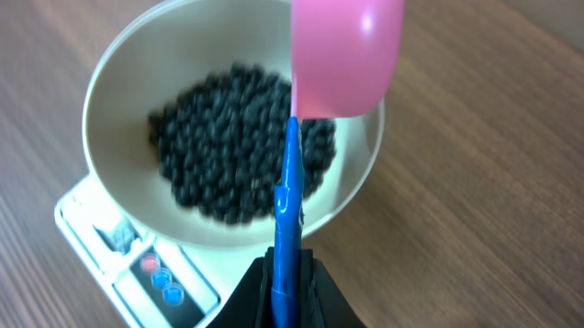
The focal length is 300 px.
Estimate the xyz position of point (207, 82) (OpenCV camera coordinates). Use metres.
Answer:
(-0.065, -0.063, 0.229)

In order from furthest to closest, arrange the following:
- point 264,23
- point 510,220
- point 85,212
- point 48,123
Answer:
point 48,123 → point 510,220 → point 85,212 → point 264,23

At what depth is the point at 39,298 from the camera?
0.227 m

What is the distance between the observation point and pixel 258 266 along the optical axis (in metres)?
0.084

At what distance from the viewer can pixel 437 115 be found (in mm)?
282

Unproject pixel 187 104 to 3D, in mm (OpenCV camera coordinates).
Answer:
(-78, -44, 222)

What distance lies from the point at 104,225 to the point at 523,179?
0.355 m

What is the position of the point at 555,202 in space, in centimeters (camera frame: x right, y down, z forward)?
(22.8, 3.3, 25.8)

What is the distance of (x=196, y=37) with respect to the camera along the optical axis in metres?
0.211

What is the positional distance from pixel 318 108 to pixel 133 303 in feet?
0.653

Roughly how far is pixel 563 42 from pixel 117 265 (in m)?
0.470

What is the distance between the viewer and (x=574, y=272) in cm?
24.0

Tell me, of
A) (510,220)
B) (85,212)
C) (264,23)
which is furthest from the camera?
(510,220)

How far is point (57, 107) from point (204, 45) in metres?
0.173

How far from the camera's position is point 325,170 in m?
0.214

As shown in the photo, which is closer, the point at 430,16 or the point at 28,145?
the point at 28,145

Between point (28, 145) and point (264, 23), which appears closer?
point (264, 23)

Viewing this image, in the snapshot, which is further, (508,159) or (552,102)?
(552,102)

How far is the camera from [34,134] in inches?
10.61

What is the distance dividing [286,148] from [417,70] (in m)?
0.251

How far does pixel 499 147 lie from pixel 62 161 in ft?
1.300

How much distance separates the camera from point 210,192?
20.3 centimetres

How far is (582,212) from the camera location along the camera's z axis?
256 millimetres
